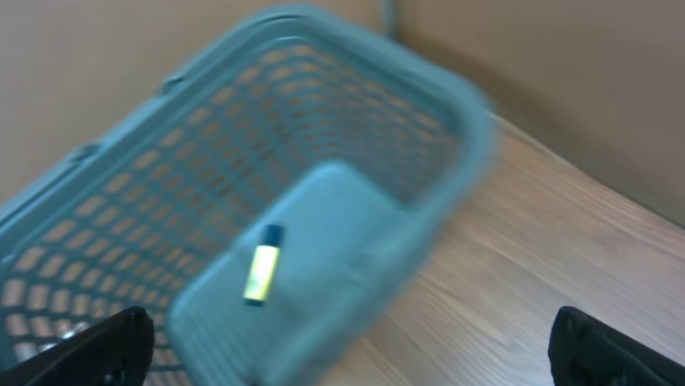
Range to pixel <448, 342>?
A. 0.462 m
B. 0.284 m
A
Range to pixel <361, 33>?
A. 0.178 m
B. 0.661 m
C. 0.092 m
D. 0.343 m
D
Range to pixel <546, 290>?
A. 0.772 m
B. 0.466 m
B
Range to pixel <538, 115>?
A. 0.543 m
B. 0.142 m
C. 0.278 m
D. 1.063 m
A
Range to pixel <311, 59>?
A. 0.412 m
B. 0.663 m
A
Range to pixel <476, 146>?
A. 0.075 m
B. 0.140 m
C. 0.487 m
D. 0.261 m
D
